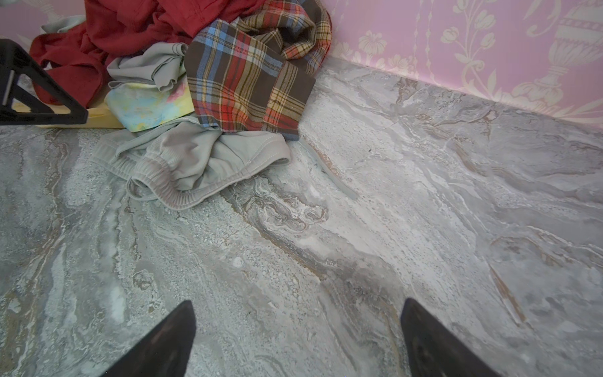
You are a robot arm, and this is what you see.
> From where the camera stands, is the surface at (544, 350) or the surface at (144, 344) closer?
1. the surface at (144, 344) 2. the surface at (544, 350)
1
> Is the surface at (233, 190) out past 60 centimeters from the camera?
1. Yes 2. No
2
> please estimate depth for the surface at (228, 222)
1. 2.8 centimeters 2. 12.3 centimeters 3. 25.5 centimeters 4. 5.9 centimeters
3
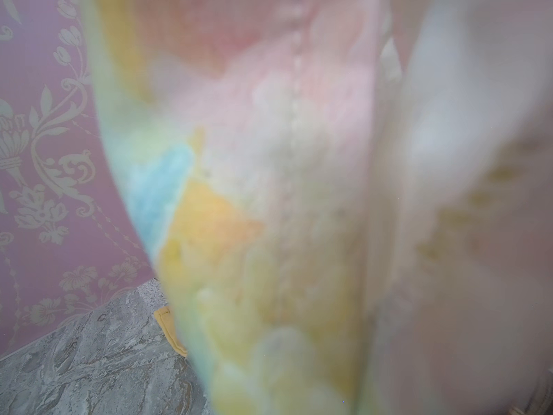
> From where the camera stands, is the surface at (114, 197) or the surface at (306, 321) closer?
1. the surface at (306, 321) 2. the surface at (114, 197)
1
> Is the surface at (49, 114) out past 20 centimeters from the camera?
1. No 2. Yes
2
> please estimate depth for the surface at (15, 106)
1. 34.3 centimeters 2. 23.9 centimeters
1
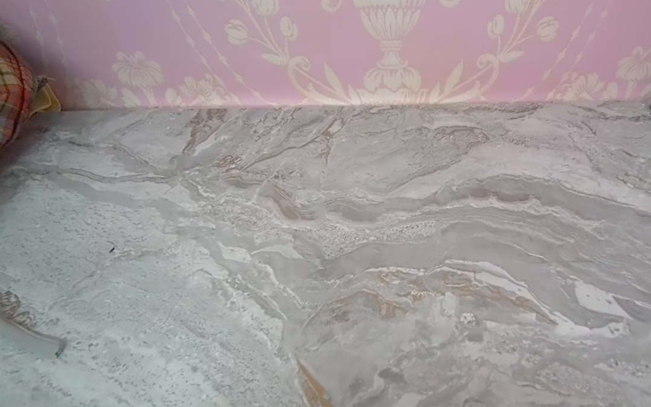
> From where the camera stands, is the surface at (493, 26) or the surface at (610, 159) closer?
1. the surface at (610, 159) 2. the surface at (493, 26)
1
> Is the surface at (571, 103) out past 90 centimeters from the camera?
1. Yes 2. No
2
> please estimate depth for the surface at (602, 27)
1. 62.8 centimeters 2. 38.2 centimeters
2
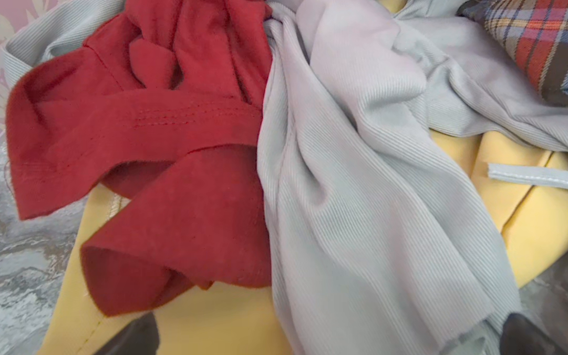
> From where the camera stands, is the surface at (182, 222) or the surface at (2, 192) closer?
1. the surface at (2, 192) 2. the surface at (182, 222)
2
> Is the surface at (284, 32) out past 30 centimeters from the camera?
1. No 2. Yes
1
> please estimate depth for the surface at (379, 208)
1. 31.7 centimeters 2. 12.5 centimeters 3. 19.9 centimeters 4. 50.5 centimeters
2
